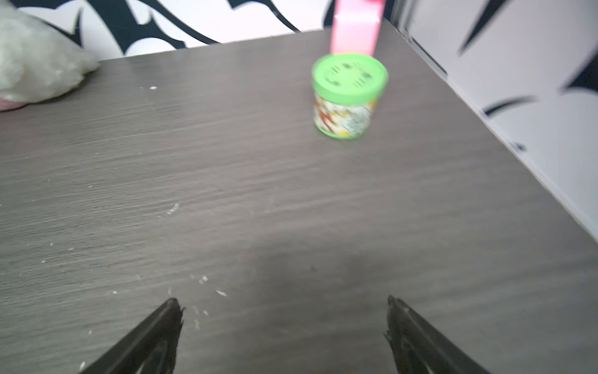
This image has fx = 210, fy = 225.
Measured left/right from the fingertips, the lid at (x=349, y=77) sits 5.5 cm right.
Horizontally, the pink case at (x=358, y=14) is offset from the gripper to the right.
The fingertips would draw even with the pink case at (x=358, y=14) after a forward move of 19.5 cm.
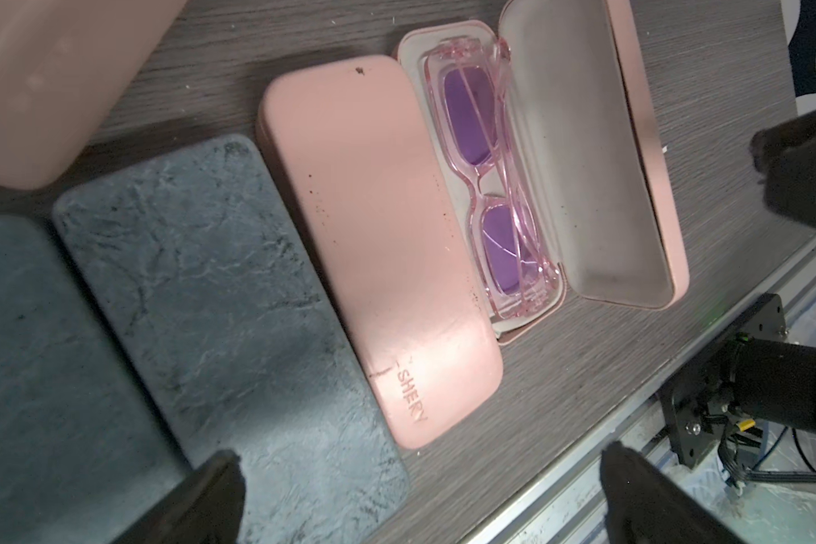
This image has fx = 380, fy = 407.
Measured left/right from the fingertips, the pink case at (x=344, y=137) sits 2.9 cm left.
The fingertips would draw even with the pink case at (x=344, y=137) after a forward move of 9.8 cm.
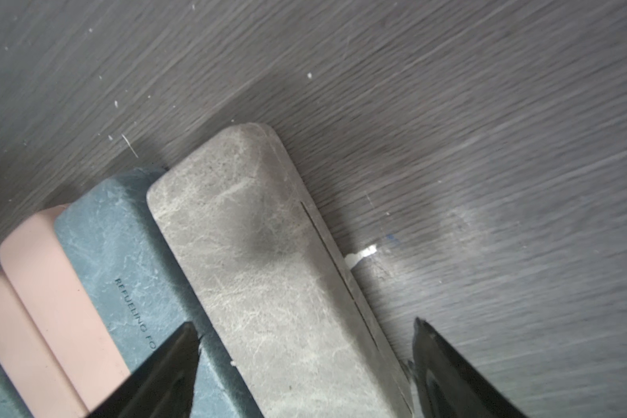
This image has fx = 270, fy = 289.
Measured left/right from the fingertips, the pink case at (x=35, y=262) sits 17.9 cm left.
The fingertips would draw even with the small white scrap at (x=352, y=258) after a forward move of 4.7 cm.
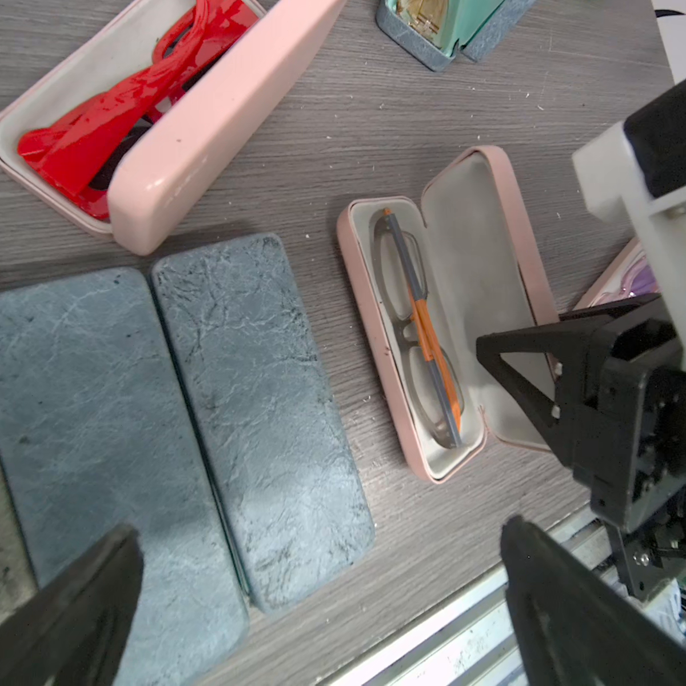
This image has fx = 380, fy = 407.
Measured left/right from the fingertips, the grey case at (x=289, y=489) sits 1.2 cm left.
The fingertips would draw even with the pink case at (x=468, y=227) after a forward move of 15.8 cm.
